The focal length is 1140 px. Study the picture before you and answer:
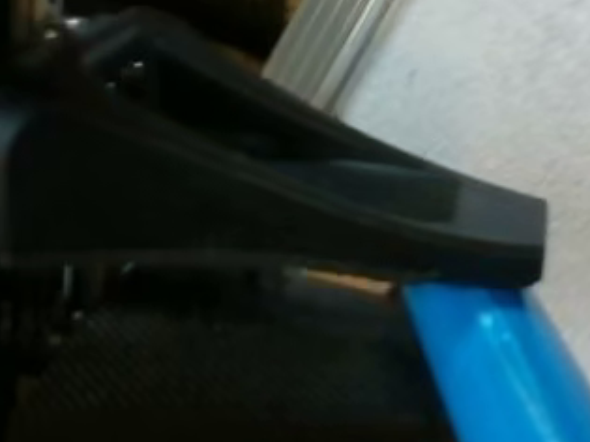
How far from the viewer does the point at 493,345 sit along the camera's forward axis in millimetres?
142

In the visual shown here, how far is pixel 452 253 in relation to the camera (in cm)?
15.4

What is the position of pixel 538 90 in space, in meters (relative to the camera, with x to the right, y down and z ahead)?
(0.107, -0.057, 0.495)

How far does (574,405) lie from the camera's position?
12.8 centimetres

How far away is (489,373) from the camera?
13.9 cm

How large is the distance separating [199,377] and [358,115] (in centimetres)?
45.8

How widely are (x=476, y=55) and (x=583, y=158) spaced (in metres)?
0.102

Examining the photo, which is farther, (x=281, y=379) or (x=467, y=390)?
(x=281, y=379)

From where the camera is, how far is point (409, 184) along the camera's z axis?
167mm

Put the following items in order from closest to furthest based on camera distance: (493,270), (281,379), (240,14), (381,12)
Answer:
(493,270) → (281,379) → (381,12) → (240,14)

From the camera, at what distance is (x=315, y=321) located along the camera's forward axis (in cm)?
18.3

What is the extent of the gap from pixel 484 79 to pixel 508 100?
0.079 ft

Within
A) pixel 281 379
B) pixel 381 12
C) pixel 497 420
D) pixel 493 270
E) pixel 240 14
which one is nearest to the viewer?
pixel 497 420

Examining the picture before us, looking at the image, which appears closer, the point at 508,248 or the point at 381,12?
the point at 508,248

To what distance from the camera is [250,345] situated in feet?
0.596

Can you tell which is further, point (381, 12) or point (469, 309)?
point (381, 12)

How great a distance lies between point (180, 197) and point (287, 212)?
1.4 centimetres

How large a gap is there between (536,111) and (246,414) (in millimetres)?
348

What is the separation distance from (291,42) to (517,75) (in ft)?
0.678

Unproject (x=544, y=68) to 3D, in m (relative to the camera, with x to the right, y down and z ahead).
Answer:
(0.109, -0.067, 0.495)

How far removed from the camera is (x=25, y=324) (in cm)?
17.7

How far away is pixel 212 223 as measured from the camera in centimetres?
15.4

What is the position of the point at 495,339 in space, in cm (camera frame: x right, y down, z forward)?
(2.5, 1.5, 14.3)
